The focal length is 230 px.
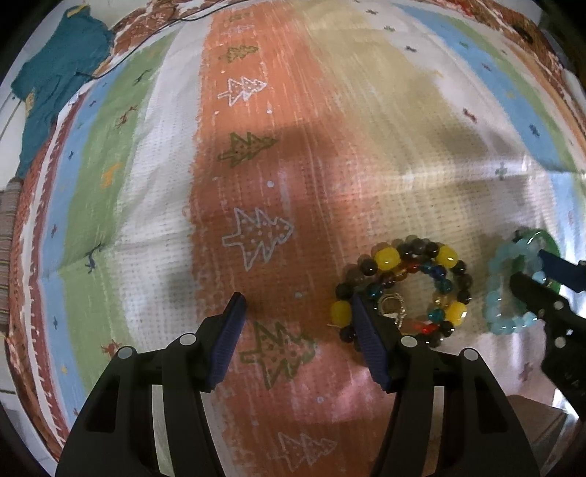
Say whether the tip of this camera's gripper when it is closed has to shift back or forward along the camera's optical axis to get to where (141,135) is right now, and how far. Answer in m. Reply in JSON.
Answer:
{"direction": "forward", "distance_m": 0.026}

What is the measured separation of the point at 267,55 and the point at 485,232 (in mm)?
242

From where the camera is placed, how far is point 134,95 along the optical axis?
17.6 cm

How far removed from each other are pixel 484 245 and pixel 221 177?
0.18 m

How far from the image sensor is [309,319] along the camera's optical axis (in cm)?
11.6

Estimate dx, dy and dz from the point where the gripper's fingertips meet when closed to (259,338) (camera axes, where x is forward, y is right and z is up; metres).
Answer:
(-0.018, -0.020, -0.017)

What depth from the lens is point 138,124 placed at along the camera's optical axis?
0.16 m

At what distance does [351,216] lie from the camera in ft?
0.41

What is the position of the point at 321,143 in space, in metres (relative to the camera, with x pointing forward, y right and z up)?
(0.136, 0.016, 0.064)

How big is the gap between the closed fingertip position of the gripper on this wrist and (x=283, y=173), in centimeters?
7.7

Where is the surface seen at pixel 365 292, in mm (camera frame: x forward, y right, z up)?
(115, 37, -27)

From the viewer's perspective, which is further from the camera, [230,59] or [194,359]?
[230,59]

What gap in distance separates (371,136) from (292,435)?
0.20 metres

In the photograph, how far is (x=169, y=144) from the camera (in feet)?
0.49

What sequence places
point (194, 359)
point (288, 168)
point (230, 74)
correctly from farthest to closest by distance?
point (230, 74) > point (288, 168) > point (194, 359)

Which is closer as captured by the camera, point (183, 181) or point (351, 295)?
point (351, 295)

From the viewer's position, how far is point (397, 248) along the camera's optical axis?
4.73 inches

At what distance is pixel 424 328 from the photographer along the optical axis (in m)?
0.11

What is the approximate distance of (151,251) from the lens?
12.7 centimetres

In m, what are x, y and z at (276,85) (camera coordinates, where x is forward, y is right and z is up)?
(0.153, -0.017, 0.129)

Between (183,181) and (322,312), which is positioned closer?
(322,312)

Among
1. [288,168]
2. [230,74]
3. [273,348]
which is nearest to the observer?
[273,348]

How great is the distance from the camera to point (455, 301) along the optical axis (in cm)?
10.8

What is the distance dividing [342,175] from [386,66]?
0.14 meters

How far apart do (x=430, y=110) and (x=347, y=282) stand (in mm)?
151

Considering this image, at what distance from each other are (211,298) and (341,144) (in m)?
0.12

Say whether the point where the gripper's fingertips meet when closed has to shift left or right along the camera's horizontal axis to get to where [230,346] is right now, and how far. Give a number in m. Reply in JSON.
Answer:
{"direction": "left", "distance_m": 0.027}
